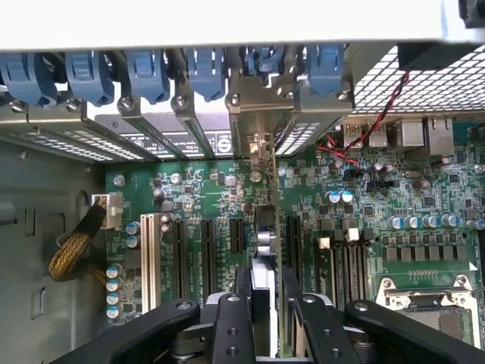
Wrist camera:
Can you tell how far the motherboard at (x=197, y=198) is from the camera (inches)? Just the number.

8.6

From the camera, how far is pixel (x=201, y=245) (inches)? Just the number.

8.5

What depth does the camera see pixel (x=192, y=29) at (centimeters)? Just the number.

7.1

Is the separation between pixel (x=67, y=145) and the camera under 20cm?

Yes.

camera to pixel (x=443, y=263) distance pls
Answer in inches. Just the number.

8.5

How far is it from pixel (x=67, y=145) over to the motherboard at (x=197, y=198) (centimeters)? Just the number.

9.4

